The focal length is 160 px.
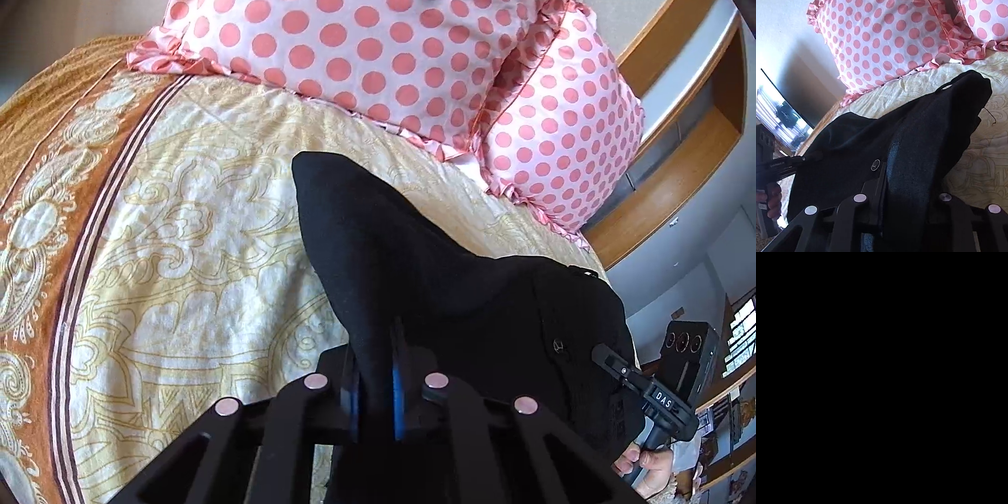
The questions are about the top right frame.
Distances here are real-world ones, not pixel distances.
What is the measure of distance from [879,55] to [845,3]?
212mm

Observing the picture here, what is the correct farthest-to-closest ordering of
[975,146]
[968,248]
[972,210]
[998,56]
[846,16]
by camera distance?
[846,16] → [998,56] → [975,146] → [972,210] → [968,248]

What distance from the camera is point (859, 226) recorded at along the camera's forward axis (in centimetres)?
6.9

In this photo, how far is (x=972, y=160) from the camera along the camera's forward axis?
144 mm

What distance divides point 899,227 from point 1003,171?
106mm

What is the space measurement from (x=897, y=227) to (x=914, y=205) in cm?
1.6

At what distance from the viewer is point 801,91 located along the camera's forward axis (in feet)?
3.38

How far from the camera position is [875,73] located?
18.21 inches

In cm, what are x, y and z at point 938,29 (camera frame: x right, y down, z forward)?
(12.8, -22.9, 31.7)

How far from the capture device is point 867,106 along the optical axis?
1.441 ft

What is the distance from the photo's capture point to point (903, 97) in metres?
0.35

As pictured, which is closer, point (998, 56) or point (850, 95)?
point (998, 56)

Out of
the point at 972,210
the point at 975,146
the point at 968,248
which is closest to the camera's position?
the point at 968,248

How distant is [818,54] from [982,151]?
814mm

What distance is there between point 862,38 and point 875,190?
1.454 feet

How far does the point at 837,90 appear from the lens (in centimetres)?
86.8

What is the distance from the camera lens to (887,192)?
0.09 m

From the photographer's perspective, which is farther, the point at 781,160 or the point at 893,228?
the point at 781,160

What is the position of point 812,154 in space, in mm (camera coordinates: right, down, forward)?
(-131, 53, 281)

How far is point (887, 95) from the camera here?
1.328 ft

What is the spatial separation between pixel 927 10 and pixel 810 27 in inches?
22.22

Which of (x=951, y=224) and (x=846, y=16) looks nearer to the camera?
(x=951, y=224)

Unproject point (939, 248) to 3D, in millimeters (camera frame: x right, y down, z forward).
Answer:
(32, 76, 73)
